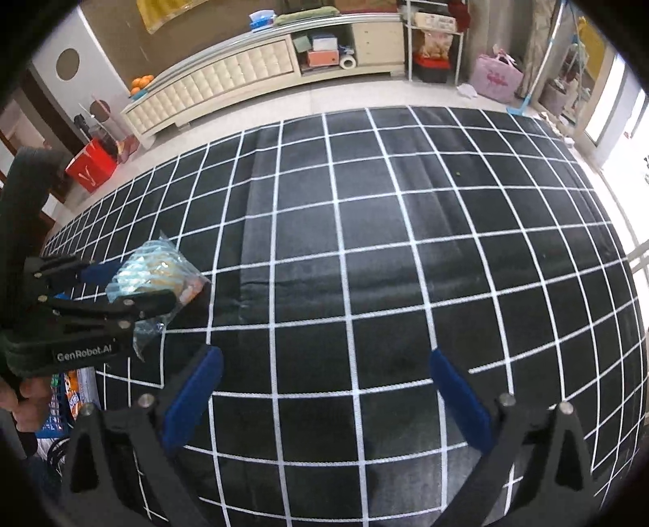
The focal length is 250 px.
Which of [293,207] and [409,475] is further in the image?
[293,207]

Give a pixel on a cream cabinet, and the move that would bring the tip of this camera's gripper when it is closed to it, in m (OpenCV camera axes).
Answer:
(252, 73), offset (-0.397, -1.118, 0.831)

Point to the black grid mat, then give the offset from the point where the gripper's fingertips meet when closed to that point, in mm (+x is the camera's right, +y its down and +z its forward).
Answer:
[406,264], offset (56, -45, 41)

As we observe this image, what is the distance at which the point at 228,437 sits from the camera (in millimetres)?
140

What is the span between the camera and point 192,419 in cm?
7.1

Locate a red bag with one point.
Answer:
(91, 166)

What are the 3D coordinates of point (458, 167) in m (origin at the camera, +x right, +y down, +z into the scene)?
(0.126, -0.103, 0.197)

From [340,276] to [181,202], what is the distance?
8.07 inches

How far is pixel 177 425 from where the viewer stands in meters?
0.06

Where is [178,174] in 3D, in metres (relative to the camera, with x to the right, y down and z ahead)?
(-0.194, -0.132, 0.266)

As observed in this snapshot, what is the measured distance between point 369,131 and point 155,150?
5.283 feet

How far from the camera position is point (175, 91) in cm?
92.0

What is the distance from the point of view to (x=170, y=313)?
6.91 inches

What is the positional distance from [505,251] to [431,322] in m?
0.09

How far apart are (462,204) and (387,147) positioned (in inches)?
3.72

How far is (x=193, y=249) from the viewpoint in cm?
20.9

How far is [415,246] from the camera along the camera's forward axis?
0.570 feet

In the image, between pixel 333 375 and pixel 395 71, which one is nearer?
pixel 333 375

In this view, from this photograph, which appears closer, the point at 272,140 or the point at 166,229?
the point at 166,229

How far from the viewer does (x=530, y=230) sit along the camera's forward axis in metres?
0.16
